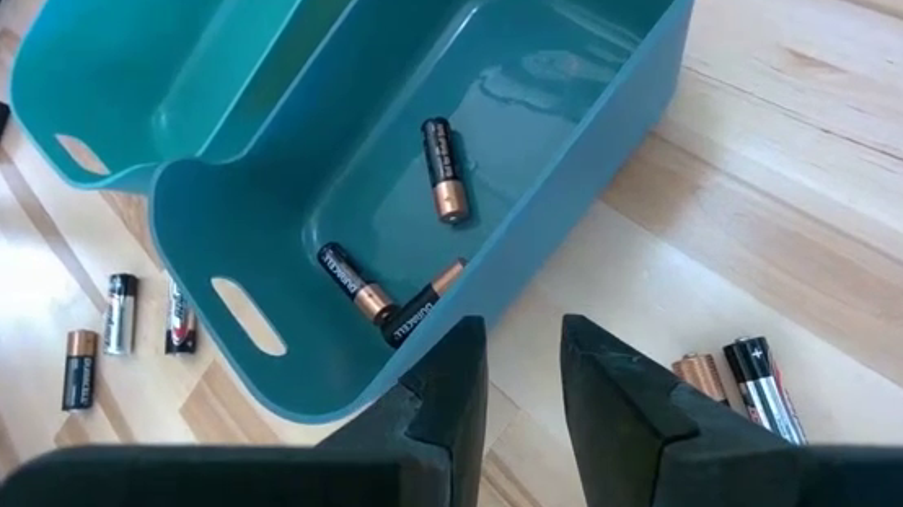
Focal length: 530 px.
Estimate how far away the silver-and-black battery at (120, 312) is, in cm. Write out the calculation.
Real size ≈ 4.8 cm
Endpoints: (117, 355), (123, 275)
Apparent size = √((123 − 117)² + (355 − 275)²) = 80 px
Depth = focal length × real size ÷ apparent size = 530 × 4.8 ÷ 80 = 31.8 cm
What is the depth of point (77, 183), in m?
0.236
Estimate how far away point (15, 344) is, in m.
0.373
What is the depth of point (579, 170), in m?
0.166
